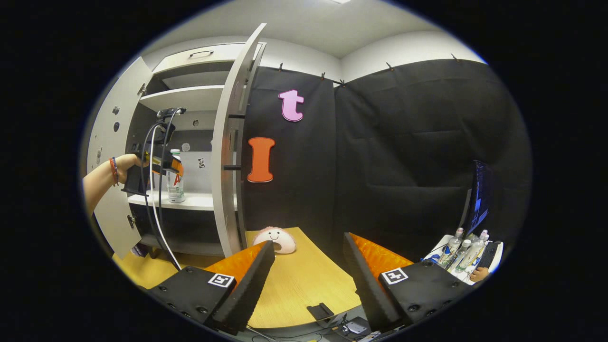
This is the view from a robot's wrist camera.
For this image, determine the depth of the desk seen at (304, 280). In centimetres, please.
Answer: 47 centimetres.
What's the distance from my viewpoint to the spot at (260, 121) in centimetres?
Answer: 93 centimetres.
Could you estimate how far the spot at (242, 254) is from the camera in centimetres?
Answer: 11 centimetres.
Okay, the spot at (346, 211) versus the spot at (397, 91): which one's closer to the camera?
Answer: The spot at (397, 91).
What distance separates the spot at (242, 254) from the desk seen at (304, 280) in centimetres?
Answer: 55 centimetres.
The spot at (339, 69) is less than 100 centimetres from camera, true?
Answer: No.
